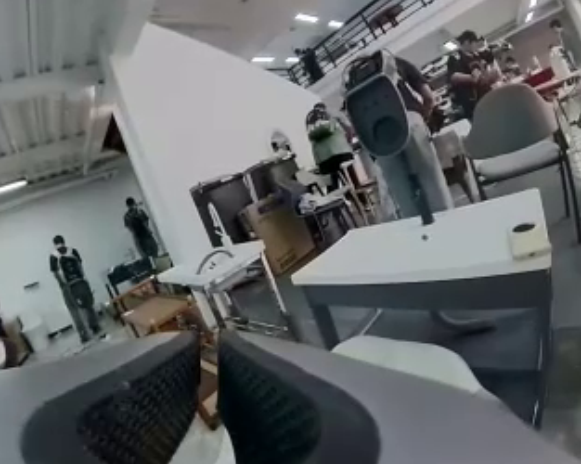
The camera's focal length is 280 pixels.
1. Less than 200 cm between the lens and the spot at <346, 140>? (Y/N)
N
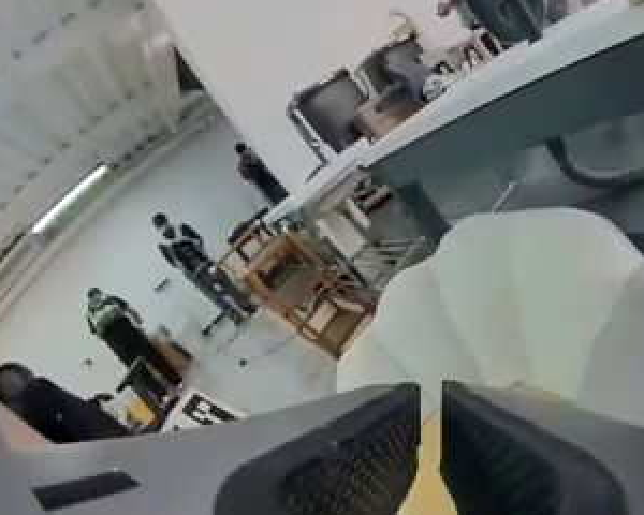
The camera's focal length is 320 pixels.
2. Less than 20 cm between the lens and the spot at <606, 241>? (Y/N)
N
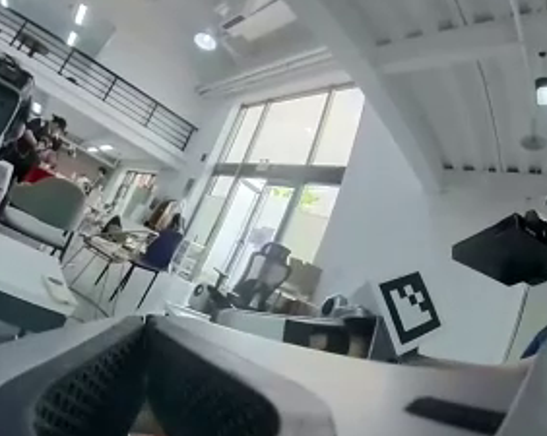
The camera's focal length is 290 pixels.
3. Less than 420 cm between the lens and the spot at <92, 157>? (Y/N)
N
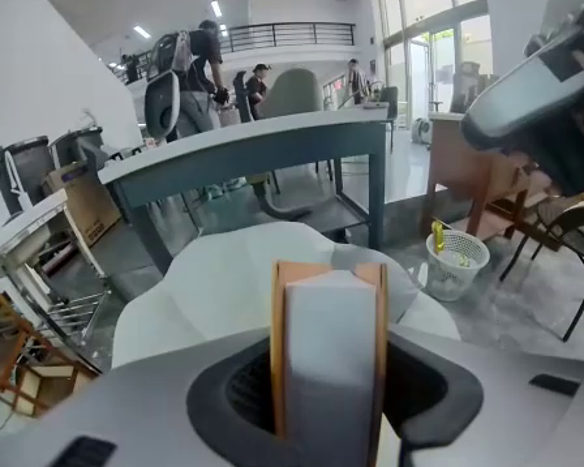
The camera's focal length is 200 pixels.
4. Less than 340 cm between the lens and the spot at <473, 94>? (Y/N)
Y
